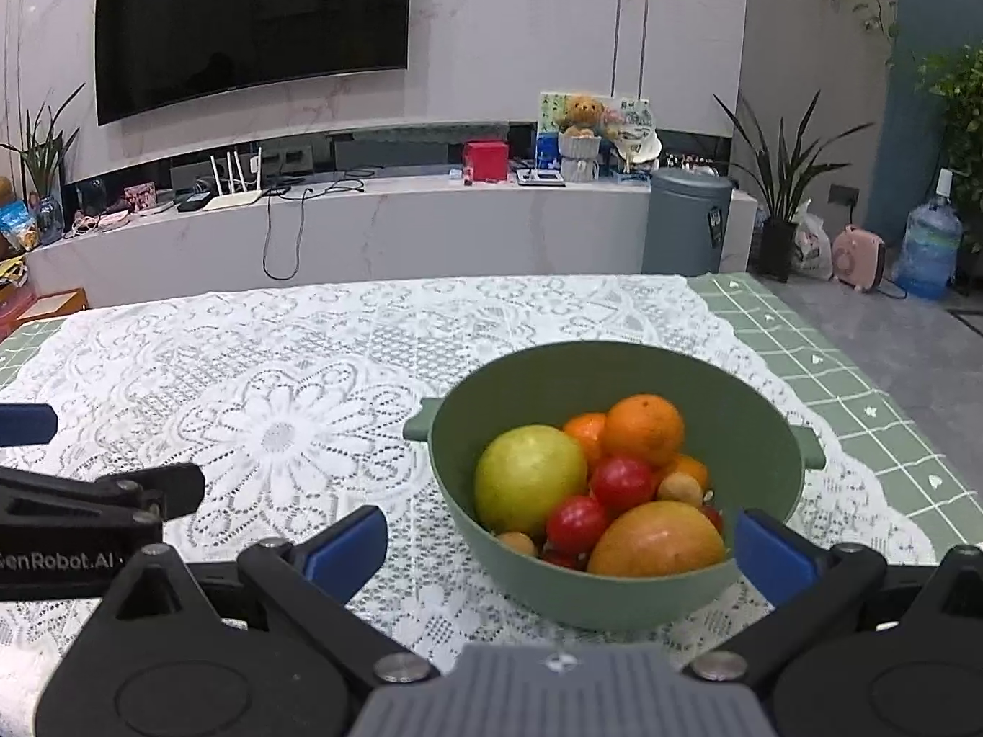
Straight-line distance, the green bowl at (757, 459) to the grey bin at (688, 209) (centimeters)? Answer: 132.4 centimeters.
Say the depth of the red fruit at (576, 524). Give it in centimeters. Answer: 26.7 centimeters.
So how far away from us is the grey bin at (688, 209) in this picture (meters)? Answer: 1.484 meters.
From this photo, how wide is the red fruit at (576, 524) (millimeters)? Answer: 27 millimeters.
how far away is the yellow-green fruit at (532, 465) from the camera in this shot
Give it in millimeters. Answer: 288 millimeters.
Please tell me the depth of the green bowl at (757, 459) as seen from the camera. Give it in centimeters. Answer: 30.7 centimeters.
